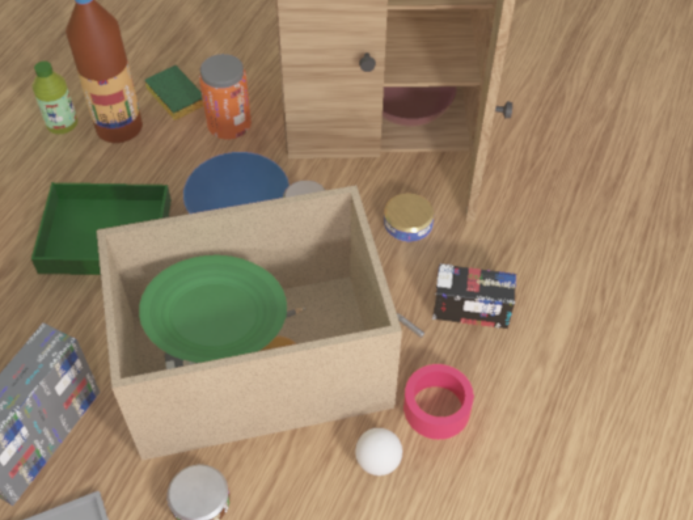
So how much further back is pixel (180, 210) than pixel (235, 390), then? (Unit: cm) Round it.
38 cm
How much is the distance from pixel (184, 495) to the box located at (474, 296)? (Unit: cm) Round it.
52 cm
Next, the distance between pixel (180, 210) and pixel (43, 26). (Unit: cm) Round it.
58 cm
depth from camera for the box located at (474, 296)
(Unit: cm) Round it.
145 cm
For the log: distance between pixel (235, 390) and pixel (617, 252)? (Unit: cm) Round it.
72 cm
whats closer to the camera pixel (43, 26) or pixel (309, 387)
pixel (309, 387)
